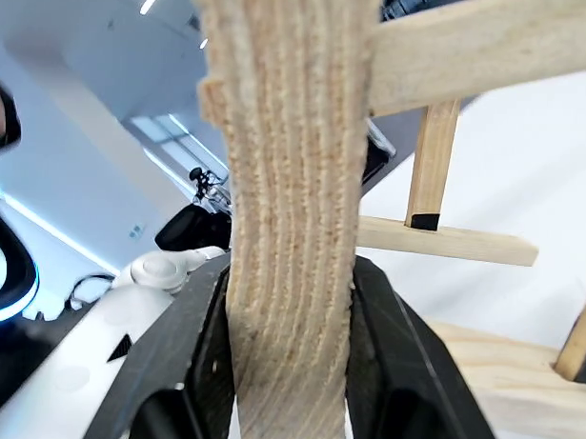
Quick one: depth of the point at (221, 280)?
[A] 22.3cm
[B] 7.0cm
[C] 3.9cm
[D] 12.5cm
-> [B] 7.0cm
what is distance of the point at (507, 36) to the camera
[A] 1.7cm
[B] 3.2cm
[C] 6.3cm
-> [C] 6.3cm
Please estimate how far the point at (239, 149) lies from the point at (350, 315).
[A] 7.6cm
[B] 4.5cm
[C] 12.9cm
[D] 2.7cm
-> [B] 4.5cm
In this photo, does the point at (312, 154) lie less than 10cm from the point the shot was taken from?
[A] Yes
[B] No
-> [A] Yes
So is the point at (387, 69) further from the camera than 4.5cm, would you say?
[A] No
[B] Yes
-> [B] Yes
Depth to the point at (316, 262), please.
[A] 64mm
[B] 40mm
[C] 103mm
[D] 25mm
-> [A] 64mm
